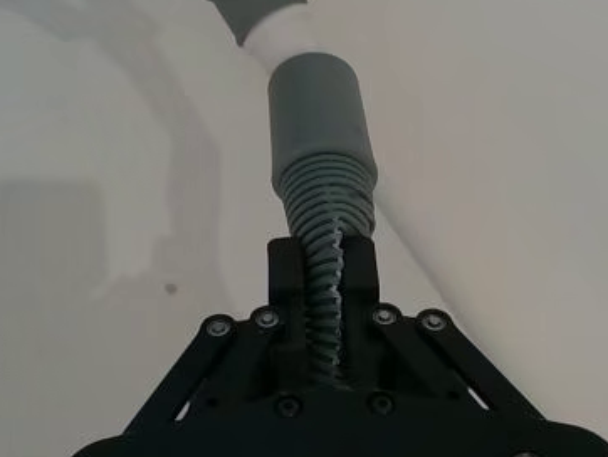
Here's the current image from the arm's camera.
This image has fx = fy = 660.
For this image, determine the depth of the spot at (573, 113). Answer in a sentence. I'd say 35.8 centimeters.
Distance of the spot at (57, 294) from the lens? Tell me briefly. Depth: 25.4 centimeters.
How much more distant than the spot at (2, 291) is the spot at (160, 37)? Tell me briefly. Estimated 9.2 centimeters.
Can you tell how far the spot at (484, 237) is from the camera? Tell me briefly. Around 37.5 centimeters.
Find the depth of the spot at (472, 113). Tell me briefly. Estimated at 37.3 centimeters.
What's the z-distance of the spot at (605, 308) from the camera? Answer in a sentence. I'd estimate 36.5 centimeters.
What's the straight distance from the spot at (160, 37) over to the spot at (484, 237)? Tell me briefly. Somewhere around 20.9 centimeters.
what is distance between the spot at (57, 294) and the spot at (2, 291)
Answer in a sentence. That's roughly 2.0 centimeters.
